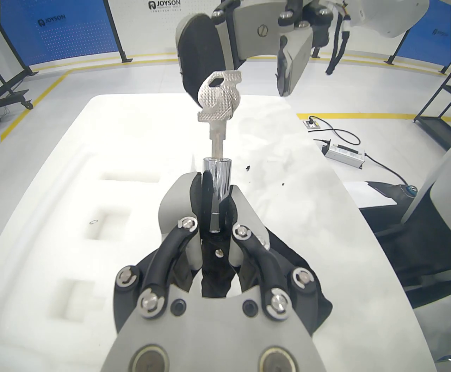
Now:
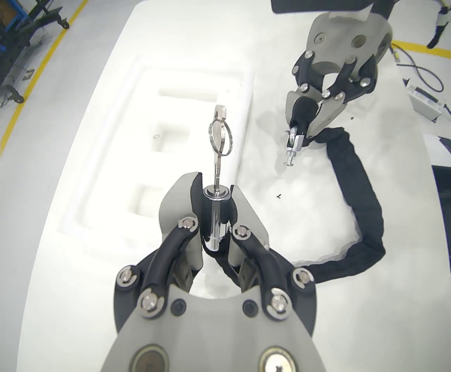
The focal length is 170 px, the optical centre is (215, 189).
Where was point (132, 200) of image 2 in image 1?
[59, 300]
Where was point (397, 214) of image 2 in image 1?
[343, 266]
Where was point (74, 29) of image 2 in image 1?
[37, 110]
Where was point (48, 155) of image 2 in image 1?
out of view
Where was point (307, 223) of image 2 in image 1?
hidden
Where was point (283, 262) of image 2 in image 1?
on the gripper
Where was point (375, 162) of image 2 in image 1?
[310, 219]
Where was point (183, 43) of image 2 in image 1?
[131, 131]
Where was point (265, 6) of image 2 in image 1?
hidden
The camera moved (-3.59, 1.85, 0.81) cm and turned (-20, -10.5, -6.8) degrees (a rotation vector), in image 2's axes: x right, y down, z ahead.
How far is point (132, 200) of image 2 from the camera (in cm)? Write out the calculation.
Same point in image 1: (59, 300)
Lens distortion: too large to triangulate
Depth ≈ 22.0 cm
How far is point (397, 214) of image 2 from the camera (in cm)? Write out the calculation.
Same point in image 1: (343, 266)
Lens distortion: too large to triangulate
Depth ≈ 21.7 cm
